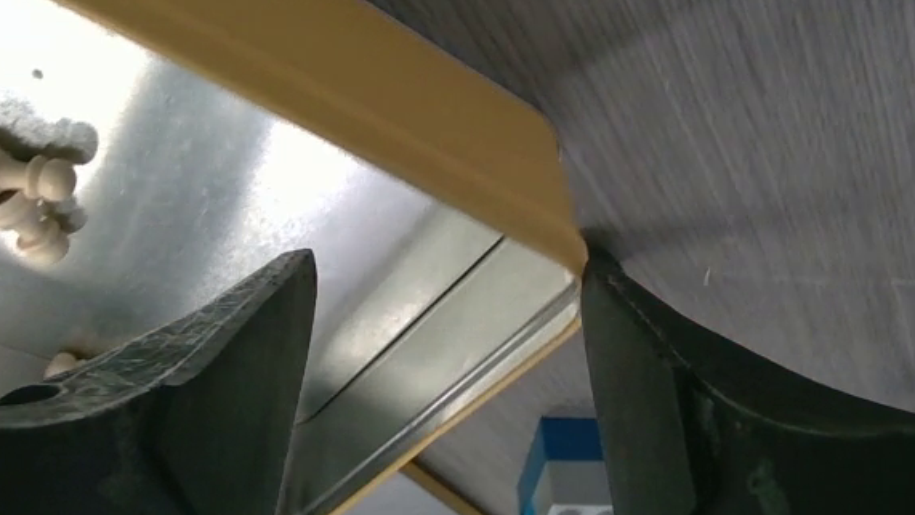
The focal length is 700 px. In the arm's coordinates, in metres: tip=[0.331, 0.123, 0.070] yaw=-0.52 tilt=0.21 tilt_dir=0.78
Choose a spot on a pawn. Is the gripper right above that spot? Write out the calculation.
Pawn: at (7, 212)
Where the gripper would land: (435, 125)
Error right in the image ≈ -0.119 m
Error up in the image ≈ -0.017 m
Image right, in the arm's axes = (cos(yaw), sin(yaw)) = (cos(-0.52), sin(-0.52)) = (0.868, -0.497)
Image up, in the arm's axes = (-sin(yaw), cos(yaw)) = (0.497, 0.868)
Move = error right * image right + error up * image up = -0.119 * (0.868, -0.497) + (-0.017) * (0.497, 0.868) = (-0.112, 0.044) m
Goal = tip + move = (0.331, 0.123) + (-0.112, 0.044) = (0.219, 0.167) m
Length of the move = sqrt((-0.112)^2 + 0.044^2) = 0.120 m
Lined up (within 0.02 m)? 0.120 >= 0.02, so no
